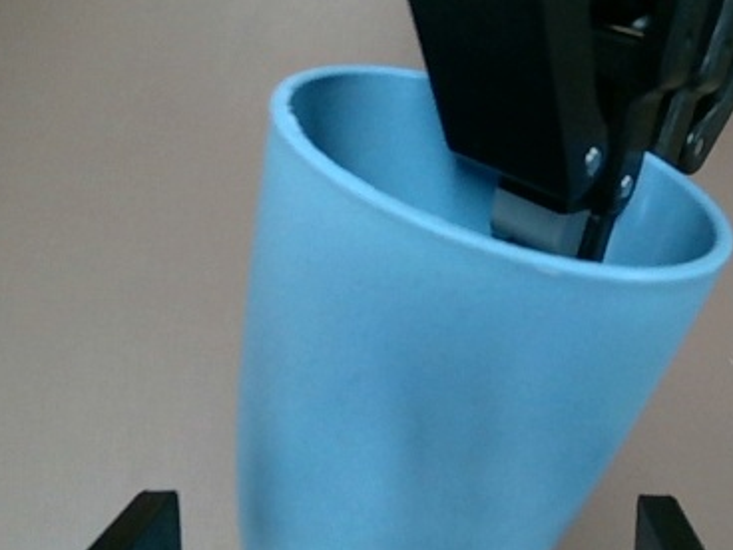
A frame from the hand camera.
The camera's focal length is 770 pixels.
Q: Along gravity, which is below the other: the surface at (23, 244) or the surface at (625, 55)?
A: the surface at (23, 244)
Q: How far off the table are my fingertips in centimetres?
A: 24.6cm
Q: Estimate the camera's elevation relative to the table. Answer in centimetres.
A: 42.0cm
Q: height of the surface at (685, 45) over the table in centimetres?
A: 27.8cm
